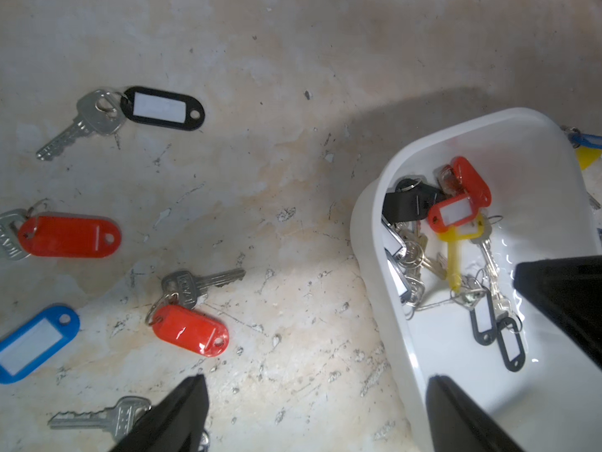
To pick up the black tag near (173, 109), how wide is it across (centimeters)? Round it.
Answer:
Approximately 2cm.
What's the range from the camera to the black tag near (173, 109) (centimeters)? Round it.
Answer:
Approximately 18cm.
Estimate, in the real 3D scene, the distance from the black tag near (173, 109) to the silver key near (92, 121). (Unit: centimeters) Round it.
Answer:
Approximately 5cm.
